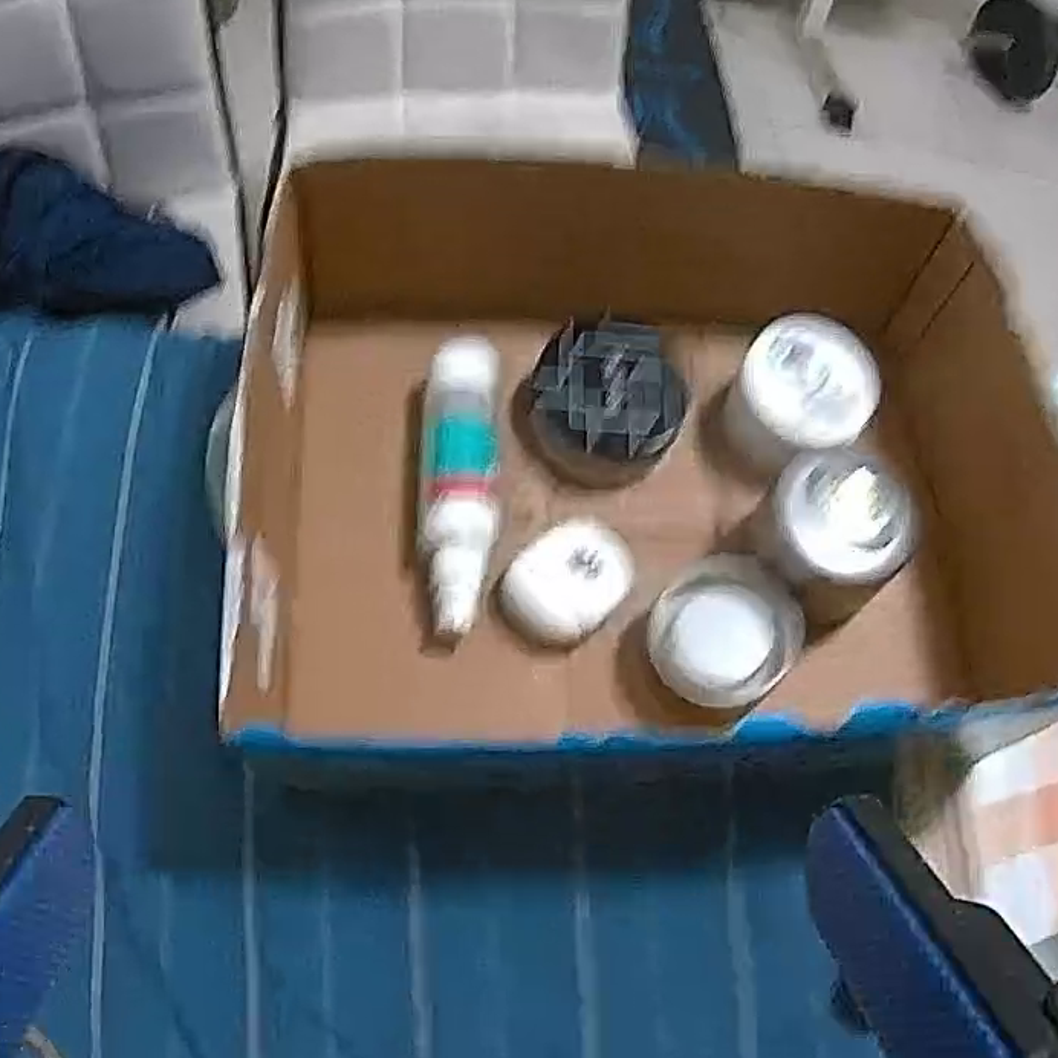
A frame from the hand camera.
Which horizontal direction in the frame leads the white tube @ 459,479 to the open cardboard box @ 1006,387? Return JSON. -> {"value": "right"}
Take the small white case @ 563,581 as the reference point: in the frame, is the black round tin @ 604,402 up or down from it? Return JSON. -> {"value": "up"}
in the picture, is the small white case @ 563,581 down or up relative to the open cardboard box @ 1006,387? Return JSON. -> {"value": "down"}
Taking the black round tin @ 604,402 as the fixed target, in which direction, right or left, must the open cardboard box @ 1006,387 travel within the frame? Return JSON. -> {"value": "left"}
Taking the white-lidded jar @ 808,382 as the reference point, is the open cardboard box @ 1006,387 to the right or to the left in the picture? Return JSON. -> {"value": "right"}
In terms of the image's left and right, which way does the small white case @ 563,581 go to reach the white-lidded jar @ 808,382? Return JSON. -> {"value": "right"}
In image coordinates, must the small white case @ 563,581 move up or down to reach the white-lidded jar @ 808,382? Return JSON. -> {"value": "up"}
